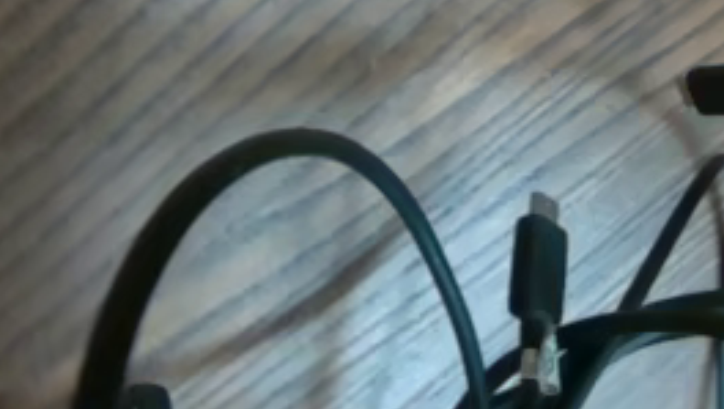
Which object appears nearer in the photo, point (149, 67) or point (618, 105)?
point (149, 67)

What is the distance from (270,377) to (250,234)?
0.133 ft

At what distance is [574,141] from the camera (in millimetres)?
238

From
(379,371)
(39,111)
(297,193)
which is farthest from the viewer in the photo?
(379,371)

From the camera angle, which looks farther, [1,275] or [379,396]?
[379,396]

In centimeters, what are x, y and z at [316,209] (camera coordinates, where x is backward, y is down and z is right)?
(-22.6, 0.1, -1.0)

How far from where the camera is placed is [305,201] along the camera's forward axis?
0.224 meters

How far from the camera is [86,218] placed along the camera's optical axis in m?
0.212

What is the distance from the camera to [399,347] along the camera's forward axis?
24.8cm

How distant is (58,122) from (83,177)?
13mm

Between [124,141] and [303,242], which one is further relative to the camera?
[303,242]

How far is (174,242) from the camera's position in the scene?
21.4cm

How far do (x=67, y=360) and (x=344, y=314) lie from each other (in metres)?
0.064

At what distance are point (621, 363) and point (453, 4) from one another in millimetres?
130

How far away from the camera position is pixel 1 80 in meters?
0.197

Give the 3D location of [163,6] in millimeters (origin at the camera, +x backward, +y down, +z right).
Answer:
(-198, -42, -41)

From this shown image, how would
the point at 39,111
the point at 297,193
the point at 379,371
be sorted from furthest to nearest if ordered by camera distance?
1. the point at 379,371
2. the point at 297,193
3. the point at 39,111

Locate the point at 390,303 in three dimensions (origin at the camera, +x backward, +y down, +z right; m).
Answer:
(-0.242, 0.026, 0.009)

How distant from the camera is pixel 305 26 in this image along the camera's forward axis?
0.679 ft

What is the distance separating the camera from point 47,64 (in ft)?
0.648

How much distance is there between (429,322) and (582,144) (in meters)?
0.064

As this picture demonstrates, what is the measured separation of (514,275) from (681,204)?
0.092m

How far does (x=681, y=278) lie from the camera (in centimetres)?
26.8
